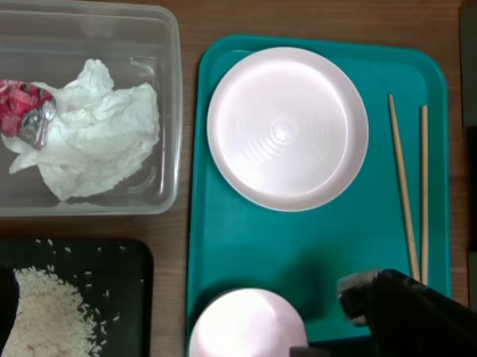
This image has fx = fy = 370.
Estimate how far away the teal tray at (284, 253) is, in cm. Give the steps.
Real size ≈ 30.6 cm
Edges: (192, 185), (447, 194)
Apparent size = √((447 - 192)² + (194 - 185)²) = 255 px
Distance from the camera = focal length · real size / apparent size = 370 · 30.6 / 255 = 44.4 cm
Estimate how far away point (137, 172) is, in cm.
40.6
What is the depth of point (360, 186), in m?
0.439
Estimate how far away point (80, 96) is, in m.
0.395
